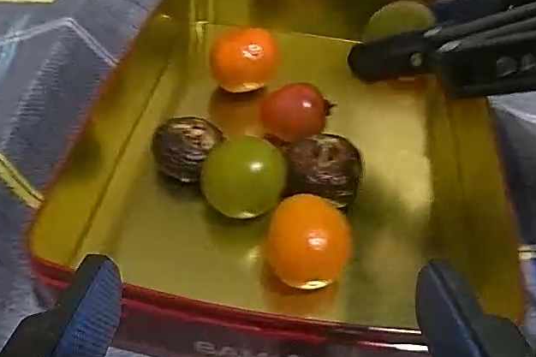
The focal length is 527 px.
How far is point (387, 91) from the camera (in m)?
0.32
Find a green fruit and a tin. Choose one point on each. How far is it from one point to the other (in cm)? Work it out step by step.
Green fruit: pixel (243, 177), depth ≈ 22.0 cm
Tin: pixel (470, 162), depth ≈ 24.5 cm
Gap across the image ≈ 11.0 cm
Depth gap = 24.5 - 22.0 = 2.5 cm
Total distance = √(gap across the image² + depth gap²) = √(11.0² + 2.5²) = 11.3 cm
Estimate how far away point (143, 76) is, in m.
0.27
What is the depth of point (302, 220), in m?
0.20
